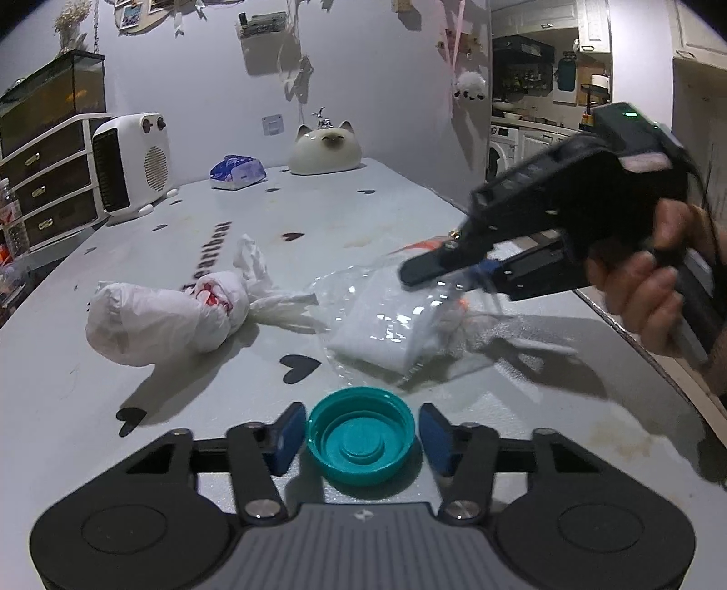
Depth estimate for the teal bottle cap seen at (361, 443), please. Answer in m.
Depth: 0.140 meters.
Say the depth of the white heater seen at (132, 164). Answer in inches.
Looks like 20.5 inches.
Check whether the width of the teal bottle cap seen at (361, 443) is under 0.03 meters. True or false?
False
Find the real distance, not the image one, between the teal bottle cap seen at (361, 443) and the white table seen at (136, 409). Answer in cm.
Straight line: 15.0 centimeters.
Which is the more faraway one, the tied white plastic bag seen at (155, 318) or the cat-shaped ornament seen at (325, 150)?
The cat-shaped ornament, by depth.
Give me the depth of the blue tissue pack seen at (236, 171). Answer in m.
It's roughly 0.636 meters from the lens.
